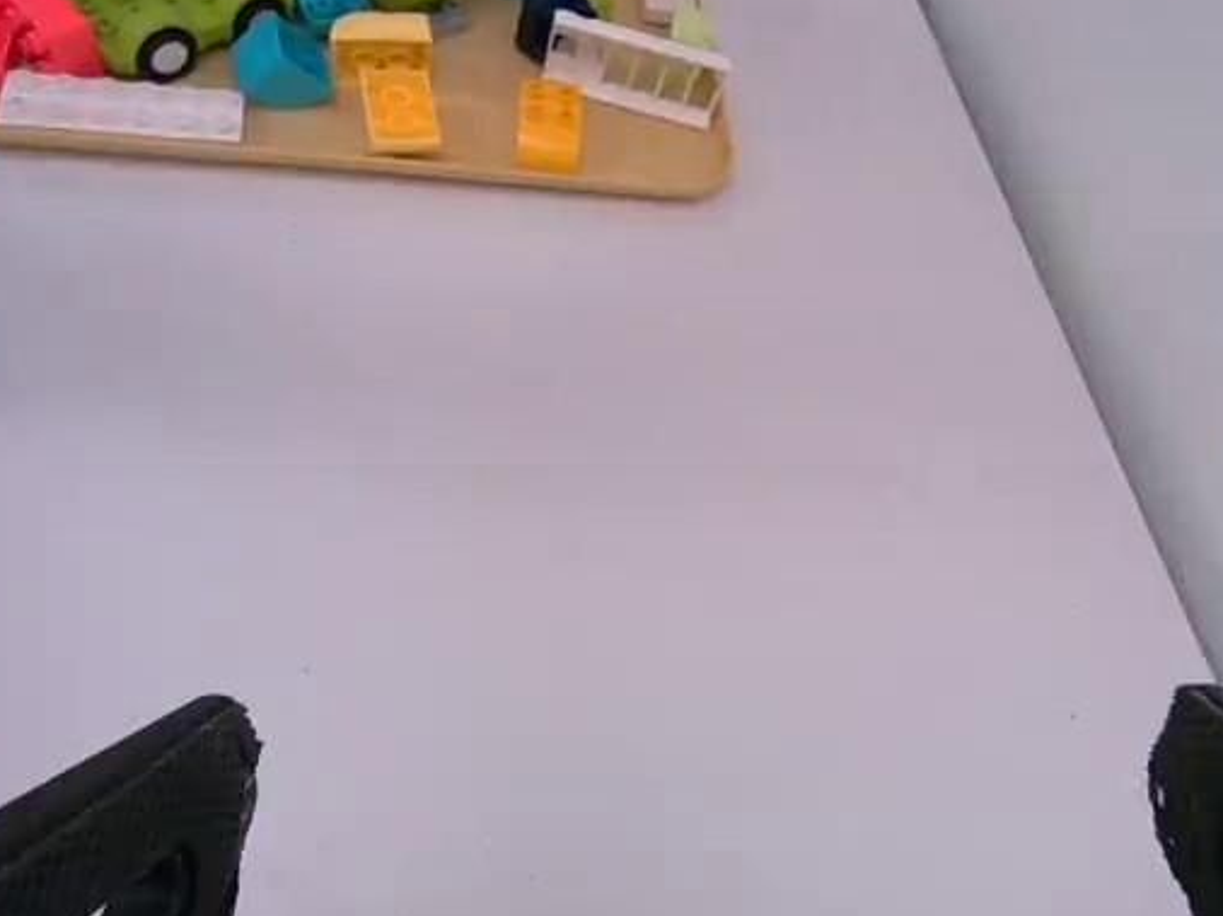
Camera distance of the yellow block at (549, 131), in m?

0.478 m

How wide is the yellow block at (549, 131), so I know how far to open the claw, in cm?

3.1 cm

